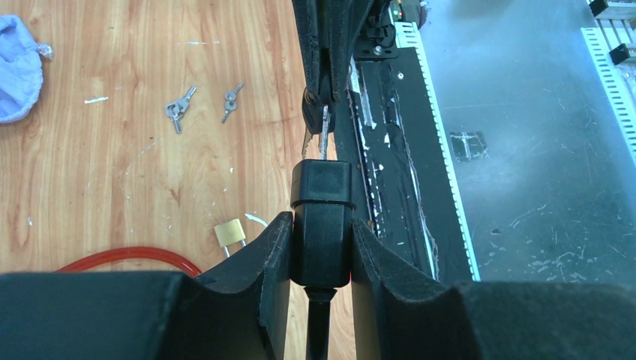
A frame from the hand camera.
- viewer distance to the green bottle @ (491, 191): no green bottle visible
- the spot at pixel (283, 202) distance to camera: 40.4cm
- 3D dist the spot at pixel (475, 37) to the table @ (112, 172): 57.8cm
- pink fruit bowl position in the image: no pink fruit bowl in this image
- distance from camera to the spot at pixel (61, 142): 37.4cm
